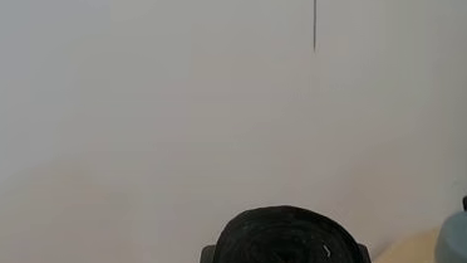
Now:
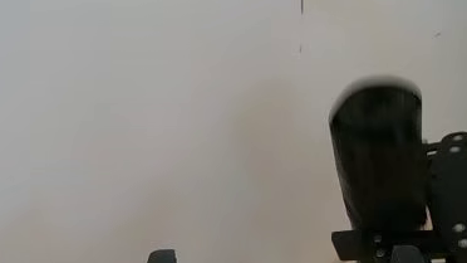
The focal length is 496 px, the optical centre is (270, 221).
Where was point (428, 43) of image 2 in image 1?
[428, 77]
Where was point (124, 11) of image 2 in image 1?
[154, 49]
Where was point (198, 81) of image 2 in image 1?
[217, 111]
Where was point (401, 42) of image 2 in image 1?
[403, 76]
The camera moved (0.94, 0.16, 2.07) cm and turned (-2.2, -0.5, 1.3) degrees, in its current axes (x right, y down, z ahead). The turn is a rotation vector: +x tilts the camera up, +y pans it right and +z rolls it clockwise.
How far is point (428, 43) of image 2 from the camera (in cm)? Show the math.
In image 1: (428, 77)
Lens distortion: small
Without the rotation = (428, 77) rotated by (2.2, 0.5, -1.3) degrees = (431, 52)
Shift in y = 52 - 43 = 9 px, too small to triangulate
Depth by eye ≈ 47.4 cm
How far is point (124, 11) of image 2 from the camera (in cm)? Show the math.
In image 1: (154, 49)
Lens distortion: small
Without the rotation = (154, 49) rotated by (2.2, 0.5, -1.3) degrees = (153, 30)
Shift in x = 153 - 124 = 29 px
Pixels from centre = 153 - 270 = -117 px
Depth = (focal length × move right - pixels from centre × move ahead) / shift = (496 × 0.94 - (-117) × 2.07) / 29 = (466.24 - (-242.19)) / 29 = 708.43 / 29 = 24.4 cm
